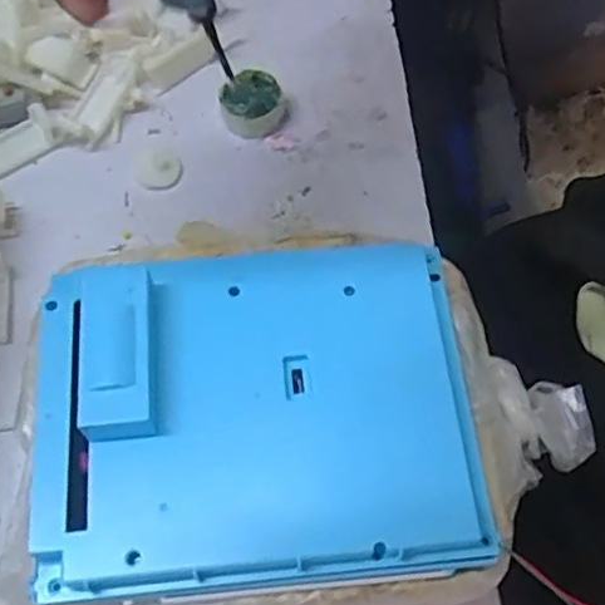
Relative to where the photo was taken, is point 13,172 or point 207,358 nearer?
point 207,358

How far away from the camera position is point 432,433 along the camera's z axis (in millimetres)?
264

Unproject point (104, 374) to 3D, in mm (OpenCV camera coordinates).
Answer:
(-68, 25, 254)

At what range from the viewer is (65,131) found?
384 millimetres

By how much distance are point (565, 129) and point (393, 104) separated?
71.0 cm

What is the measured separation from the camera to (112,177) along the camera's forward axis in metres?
0.382

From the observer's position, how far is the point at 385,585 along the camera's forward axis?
0.255 m

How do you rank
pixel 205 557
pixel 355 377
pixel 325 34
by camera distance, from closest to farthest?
1. pixel 205 557
2. pixel 355 377
3. pixel 325 34

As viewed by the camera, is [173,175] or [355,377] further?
[173,175]

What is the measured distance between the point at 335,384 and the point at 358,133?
0.178m

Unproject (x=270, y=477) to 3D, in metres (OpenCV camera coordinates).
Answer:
(-0.011, 0.061, 0.254)

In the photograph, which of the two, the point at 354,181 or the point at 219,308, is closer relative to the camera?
the point at 219,308

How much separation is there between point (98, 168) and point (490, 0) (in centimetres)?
82.6

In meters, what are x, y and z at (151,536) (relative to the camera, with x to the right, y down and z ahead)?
(-0.050, 0.078, 0.243)

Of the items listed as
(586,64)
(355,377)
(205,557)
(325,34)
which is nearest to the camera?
(205,557)

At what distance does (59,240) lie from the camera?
0.366 m

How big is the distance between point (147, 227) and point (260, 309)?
0.116 metres

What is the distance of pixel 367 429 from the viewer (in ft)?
0.864

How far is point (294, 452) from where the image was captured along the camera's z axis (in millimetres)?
257

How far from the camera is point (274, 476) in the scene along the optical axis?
0.834 ft

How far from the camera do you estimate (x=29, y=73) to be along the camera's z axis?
0.397 m

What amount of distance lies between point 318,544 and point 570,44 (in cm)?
85.0

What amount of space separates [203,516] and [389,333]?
0.319 ft
